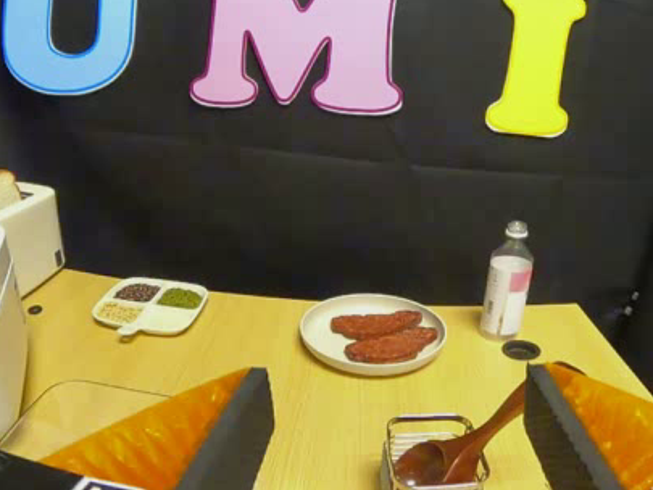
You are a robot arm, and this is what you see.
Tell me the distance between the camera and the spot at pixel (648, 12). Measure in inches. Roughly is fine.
30 inches.
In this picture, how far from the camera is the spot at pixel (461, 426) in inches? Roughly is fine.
17 inches.
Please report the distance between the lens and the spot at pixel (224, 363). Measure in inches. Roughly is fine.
26 inches.
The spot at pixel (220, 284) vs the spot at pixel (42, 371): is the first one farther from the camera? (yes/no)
Yes.
